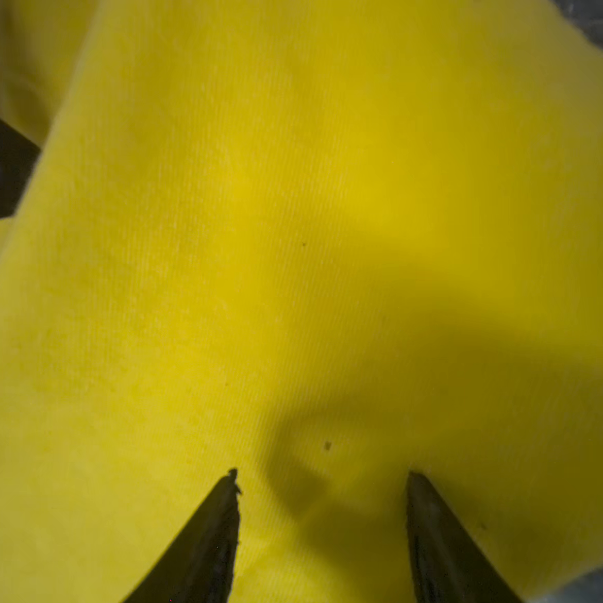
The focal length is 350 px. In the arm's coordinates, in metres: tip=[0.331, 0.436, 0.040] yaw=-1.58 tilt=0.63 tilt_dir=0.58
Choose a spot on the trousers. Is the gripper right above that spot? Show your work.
Trousers: pixel (304, 267)
Going straight down, the gripper lands at: (326, 491)
Error right in the image ≈ -0.003 m
Error up in the image ≈ 0.060 m
Image right, in the arm's axes = (cos(yaw), sin(yaw)) = (cos(-1.58), sin(-1.58)) = (-0.009, -1.000)
Image up, in the arm's axes = (-sin(yaw), cos(yaw)) = (1.000, -0.009)
Move = error right × image right + error up × image up = -0.003 × (-0.009, -1.000) + 0.060 × (1.000, -0.009) = (0.060, 0.002) m
Target = tip + move = (0.331, 0.436) + (0.060, 0.002) = (0.391, 0.438) m
Distance to move = √(0.060² + 0.002²) = 0.060 m
Lined up (within 0.02 m)? 0.060 ≥ 0.02, so no
